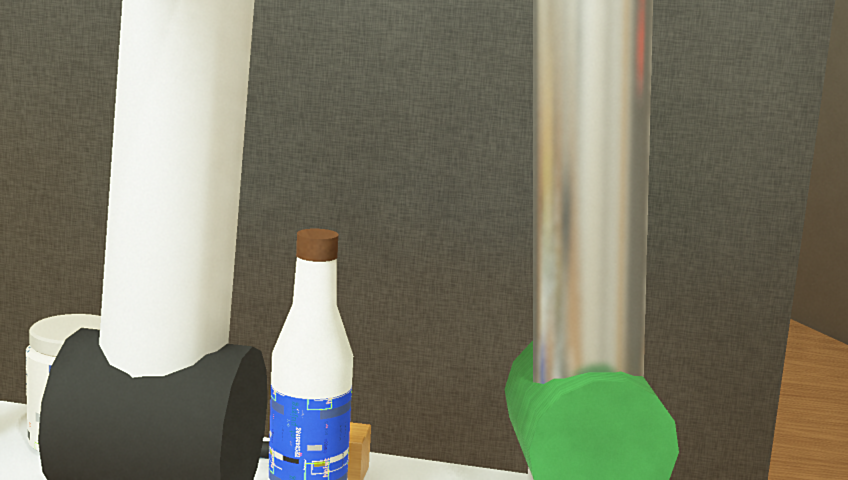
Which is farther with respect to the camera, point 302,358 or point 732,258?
point 732,258

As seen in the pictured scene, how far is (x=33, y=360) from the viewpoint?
1038 mm

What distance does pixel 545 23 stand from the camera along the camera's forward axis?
79.1 centimetres

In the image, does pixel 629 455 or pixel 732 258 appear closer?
pixel 629 455

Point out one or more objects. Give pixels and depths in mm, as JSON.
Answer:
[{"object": "bottle", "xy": [312, 372], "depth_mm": 910}]

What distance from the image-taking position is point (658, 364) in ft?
4.601

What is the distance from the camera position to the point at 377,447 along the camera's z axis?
149.3 centimetres

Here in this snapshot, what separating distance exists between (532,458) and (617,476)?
2.34 inches

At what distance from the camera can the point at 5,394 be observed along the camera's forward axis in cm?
157.4

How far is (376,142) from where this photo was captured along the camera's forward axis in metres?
1.404

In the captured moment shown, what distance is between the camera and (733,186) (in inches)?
52.74

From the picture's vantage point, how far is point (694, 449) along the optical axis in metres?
1.418

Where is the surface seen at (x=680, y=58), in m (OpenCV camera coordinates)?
(0.268, -0.190, 1.319)

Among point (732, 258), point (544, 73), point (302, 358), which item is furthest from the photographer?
point (732, 258)

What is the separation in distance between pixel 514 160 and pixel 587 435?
0.592m

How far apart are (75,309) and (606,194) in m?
0.908

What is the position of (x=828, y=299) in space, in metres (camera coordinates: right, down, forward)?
(1.298, 0.191, 4.049)

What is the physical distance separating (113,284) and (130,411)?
6.6cm
